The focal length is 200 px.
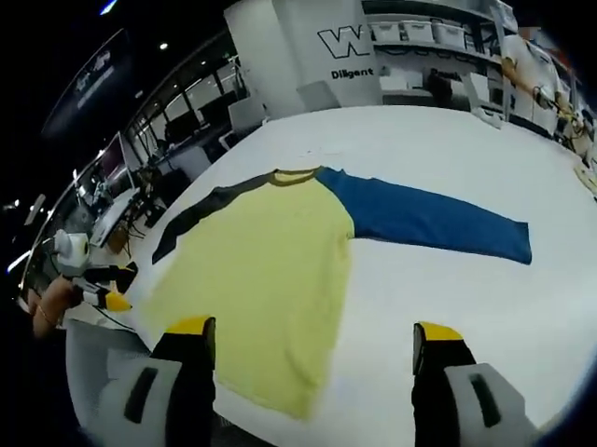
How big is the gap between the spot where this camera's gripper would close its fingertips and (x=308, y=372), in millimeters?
92

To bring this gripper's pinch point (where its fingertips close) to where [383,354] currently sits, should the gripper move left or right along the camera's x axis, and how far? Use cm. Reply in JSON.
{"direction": "right", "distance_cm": 6.2}

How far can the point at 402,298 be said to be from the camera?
194mm

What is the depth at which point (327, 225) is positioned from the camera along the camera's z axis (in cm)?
29.8

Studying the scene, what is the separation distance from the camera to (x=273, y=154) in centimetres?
59.2

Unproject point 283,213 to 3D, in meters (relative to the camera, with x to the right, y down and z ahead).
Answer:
(-0.047, -0.035, 0.348)

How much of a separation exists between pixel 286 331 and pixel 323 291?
6.4cm

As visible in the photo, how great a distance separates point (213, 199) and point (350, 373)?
1.543 feet

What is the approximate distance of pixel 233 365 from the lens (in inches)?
7.10

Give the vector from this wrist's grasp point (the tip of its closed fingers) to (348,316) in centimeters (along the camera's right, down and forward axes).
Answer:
(3.1, 3.4, 7.1)

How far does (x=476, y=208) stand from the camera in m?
0.242

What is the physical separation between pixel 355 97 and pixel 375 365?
2707 millimetres

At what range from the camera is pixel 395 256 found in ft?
0.768

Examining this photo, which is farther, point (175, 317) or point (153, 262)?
point (153, 262)

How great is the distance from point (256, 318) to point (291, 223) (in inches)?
6.36

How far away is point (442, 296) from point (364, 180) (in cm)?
25.5

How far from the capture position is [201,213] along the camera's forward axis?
17.10 inches

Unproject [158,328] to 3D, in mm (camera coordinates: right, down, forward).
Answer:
(-262, 164, 235)

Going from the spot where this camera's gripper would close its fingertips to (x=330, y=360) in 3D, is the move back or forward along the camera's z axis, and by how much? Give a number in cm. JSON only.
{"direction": "forward", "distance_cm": 3.9}

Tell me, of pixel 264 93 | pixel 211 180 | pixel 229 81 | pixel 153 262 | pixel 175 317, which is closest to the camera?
pixel 175 317

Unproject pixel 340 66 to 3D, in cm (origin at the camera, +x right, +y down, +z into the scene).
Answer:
(39.0, -209.8, 178.4)

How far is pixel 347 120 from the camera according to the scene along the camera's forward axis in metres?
0.692

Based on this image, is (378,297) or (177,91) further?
(177,91)

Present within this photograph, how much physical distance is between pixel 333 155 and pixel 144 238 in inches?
25.64

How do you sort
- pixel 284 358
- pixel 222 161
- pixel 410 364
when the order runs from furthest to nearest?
1. pixel 222 161
2. pixel 284 358
3. pixel 410 364

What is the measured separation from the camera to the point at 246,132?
2.026 m

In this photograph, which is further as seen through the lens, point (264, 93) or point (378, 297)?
point (264, 93)
